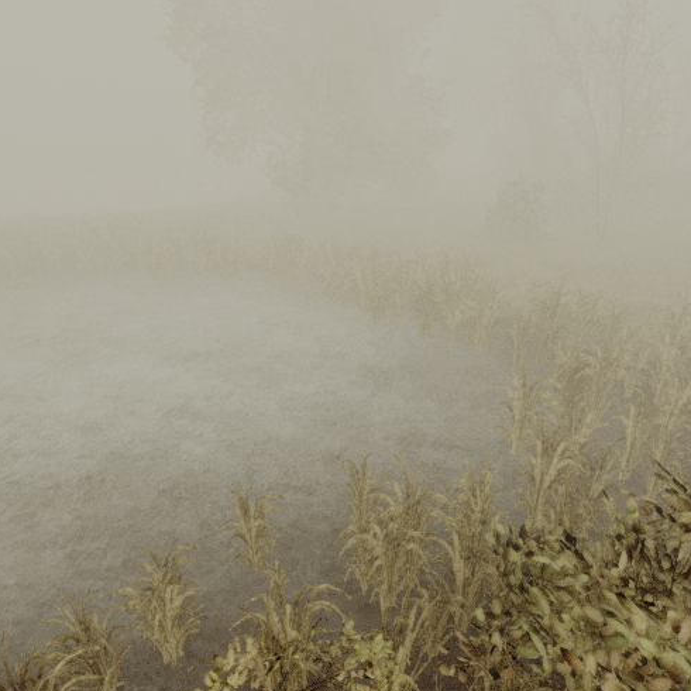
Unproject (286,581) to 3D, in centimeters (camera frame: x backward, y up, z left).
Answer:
(-619, -320, 79)

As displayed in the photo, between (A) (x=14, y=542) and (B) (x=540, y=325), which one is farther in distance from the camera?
(B) (x=540, y=325)

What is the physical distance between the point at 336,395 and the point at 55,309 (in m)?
11.2

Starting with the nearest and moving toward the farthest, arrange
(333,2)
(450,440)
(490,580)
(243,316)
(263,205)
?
(490,580) < (450,440) < (243,316) < (333,2) < (263,205)

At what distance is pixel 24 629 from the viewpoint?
18.7 ft

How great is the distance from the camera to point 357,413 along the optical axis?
9.75 meters

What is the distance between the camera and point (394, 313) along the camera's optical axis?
14.8 meters

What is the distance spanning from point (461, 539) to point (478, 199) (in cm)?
3167

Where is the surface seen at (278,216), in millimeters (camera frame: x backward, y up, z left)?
(-26626, 7634, 3945)

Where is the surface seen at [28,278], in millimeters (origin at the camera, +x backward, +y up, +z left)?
(-16767, 2463, 11597)

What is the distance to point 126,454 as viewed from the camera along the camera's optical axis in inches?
343

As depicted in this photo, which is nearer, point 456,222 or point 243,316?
point 243,316

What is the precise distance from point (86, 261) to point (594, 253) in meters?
21.4

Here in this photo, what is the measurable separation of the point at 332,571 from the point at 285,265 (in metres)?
12.4

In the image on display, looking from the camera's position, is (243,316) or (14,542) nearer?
(14,542)

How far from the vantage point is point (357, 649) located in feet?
7.14

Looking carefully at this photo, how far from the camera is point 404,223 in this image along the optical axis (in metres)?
25.8

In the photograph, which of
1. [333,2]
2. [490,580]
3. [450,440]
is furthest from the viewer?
[333,2]

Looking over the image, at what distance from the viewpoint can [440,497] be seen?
521 centimetres

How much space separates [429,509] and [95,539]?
510 cm

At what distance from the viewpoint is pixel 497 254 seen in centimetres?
1955

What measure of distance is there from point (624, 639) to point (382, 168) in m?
29.9
